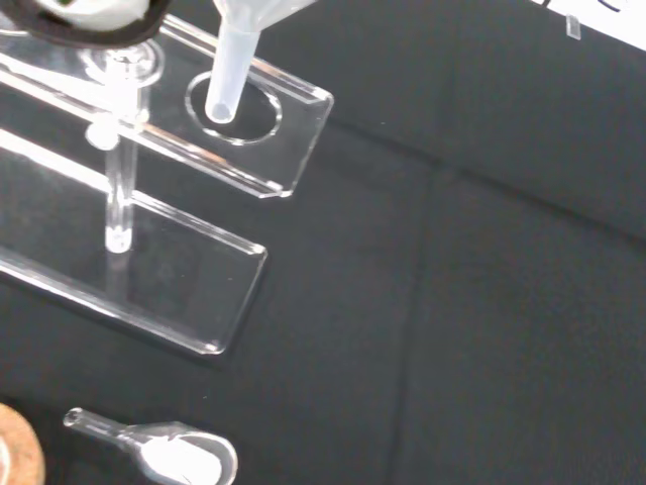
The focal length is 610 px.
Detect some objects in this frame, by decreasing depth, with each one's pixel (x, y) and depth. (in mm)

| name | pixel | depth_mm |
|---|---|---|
| clear acrylic stand | [71, 230] | 445 |
| round cork stand | [17, 437] | 344 |

